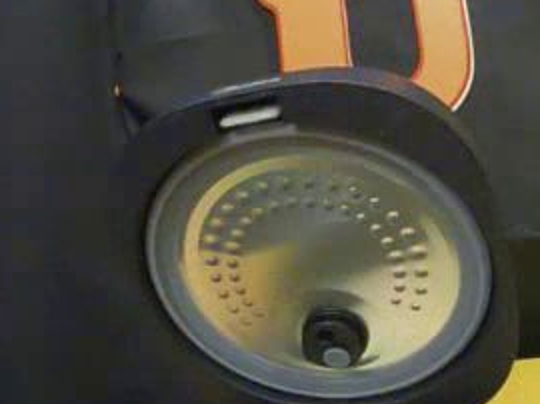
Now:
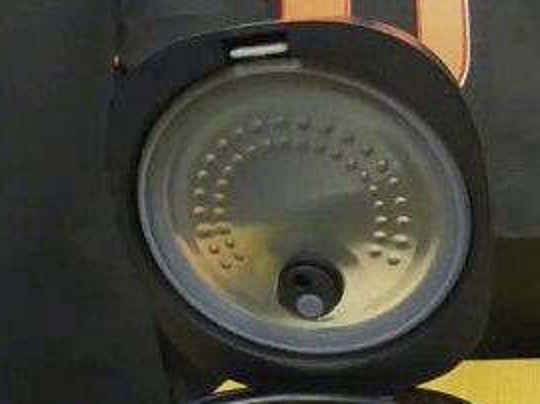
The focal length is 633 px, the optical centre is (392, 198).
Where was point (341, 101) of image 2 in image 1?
[341, 158]
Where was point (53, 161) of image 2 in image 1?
[68, 195]
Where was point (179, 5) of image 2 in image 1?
[173, 28]
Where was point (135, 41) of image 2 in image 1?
[133, 69]
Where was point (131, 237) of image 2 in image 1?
[148, 300]
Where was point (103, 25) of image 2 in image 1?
[100, 53]
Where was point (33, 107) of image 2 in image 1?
[40, 144]
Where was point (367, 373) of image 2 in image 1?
out of view
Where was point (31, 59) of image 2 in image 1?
[32, 96]
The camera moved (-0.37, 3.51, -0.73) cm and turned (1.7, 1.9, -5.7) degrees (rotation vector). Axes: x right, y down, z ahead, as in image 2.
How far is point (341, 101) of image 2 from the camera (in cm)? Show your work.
Same point in image 1: (341, 158)
Lens distortion: too large to triangulate
Estimated depth ≈ 31.6 cm
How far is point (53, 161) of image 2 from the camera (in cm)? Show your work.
Same point in image 1: (68, 195)
Lens distortion: too large to triangulate
Estimated depth ≈ 87.7 cm
